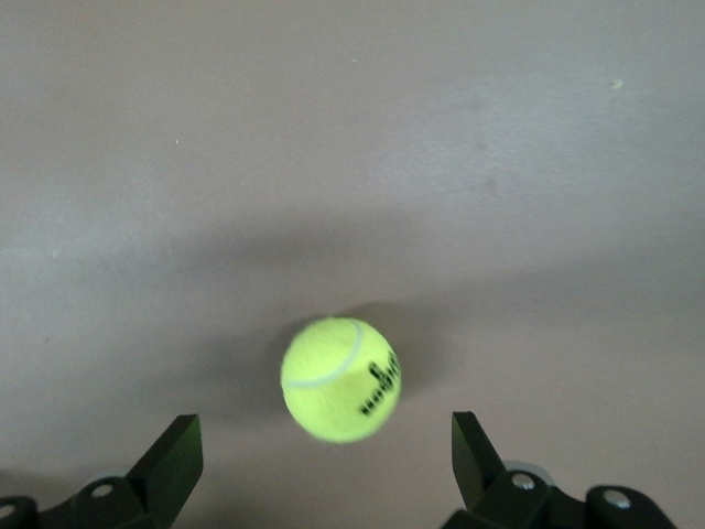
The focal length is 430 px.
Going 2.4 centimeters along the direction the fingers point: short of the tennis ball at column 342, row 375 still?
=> Yes.
